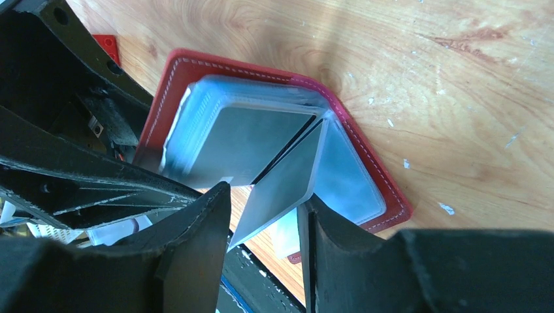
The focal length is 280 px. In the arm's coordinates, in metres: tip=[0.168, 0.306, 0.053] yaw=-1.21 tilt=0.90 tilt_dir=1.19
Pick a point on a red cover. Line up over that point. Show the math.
Red cover: pixel (191, 64)
Where the gripper would land: (275, 183)
Gap right in the picture ≈ -0.006 m
Gap up in the picture ≈ 0.063 m
Picture right, in the arm's axes = (cos(yaw), sin(yaw)) = (cos(-1.21), sin(-1.21)) = (0.353, -0.936)
Picture up, in the arm's axes = (-sin(yaw), cos(yaw)) = (0.936, 0.353)
Move = gap right · picture right + gap up · picture up = -0.006 · (0.353, -0.936) + 0.063 · (0.936, 0.353) = (0.057, 0.028) m
Goal = tip + move = (0.168, 0.306) + (0.057, 0.028) = (0.225, 0.334) m
Length of the move = √(0.057² + 0.028²) = 0.064 m
Lined up before the move (within 0.02 m)? 0.064 ≥ 0.02, so no
